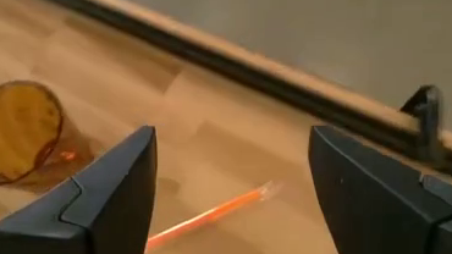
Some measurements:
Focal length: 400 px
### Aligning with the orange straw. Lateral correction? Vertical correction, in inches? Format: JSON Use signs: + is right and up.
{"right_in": 1.7, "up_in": -7.1}

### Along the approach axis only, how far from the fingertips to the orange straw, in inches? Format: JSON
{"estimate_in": 8.8}

